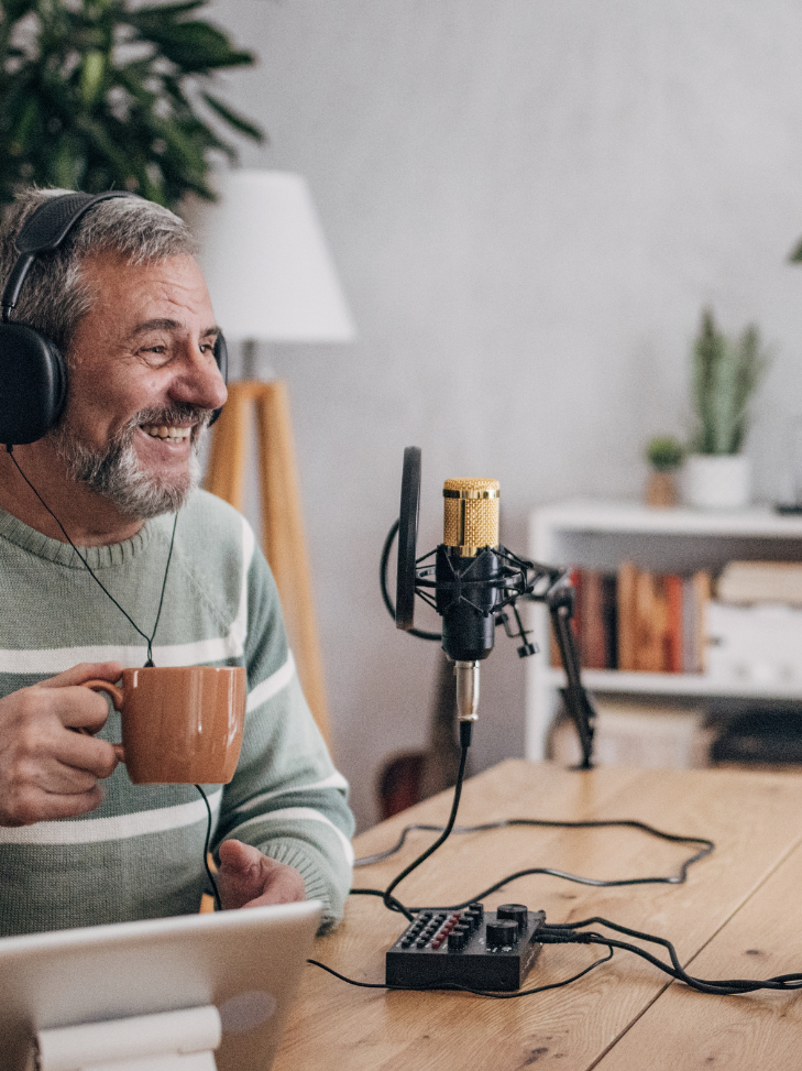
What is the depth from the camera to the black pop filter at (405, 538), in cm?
132.4
